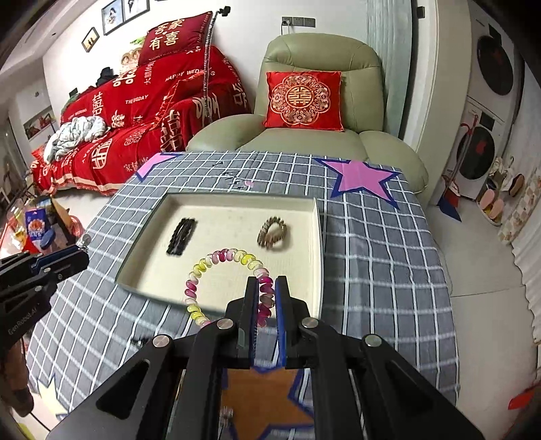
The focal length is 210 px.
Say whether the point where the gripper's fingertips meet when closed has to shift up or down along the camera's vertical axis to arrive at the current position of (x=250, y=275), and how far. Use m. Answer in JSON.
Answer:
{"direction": "down", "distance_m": 0.025}

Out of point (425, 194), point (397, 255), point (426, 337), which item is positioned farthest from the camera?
point (425, 194)

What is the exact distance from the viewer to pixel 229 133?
80.6cm

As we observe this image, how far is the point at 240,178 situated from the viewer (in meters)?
0.44

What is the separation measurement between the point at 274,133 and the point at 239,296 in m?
0.82

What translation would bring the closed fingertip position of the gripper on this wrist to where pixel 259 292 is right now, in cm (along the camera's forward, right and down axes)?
(0.0, -0.4, 0.3)

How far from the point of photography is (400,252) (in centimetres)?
29.8

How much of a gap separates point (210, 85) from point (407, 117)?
1.27 metres

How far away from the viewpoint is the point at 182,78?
45.74 inches

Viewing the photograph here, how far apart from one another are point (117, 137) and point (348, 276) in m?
1.59

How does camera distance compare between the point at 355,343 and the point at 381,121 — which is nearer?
the point at 355,343

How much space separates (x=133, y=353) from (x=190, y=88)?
46.52 inches

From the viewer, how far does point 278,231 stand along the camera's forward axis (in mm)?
331

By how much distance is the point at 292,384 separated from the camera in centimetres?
18.6

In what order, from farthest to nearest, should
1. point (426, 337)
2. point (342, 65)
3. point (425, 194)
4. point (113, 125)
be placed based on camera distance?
point (113, 125), point (425, 194), point (342, 65), point (426, 337)

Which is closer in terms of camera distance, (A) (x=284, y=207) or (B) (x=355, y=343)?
(B) (x=355, y=343)

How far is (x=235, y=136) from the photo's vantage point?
31.75 inches

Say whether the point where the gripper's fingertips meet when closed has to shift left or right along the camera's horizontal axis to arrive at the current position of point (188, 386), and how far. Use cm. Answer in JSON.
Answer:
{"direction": "left", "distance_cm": 2.3}

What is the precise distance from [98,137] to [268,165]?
1825 mm

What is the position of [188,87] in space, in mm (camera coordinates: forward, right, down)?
(873, -411, -773)

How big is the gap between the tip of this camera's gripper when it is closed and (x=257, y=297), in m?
0.03

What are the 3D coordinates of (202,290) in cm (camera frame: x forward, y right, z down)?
(27.0, -8.6, 8.1)

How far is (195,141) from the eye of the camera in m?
0.78

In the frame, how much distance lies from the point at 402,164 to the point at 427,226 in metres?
0.38

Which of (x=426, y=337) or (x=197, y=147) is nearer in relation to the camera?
(x=426, y=337)

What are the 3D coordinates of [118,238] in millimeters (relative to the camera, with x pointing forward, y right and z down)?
(344, -295, 15)

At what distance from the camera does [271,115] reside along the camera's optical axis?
947 mm
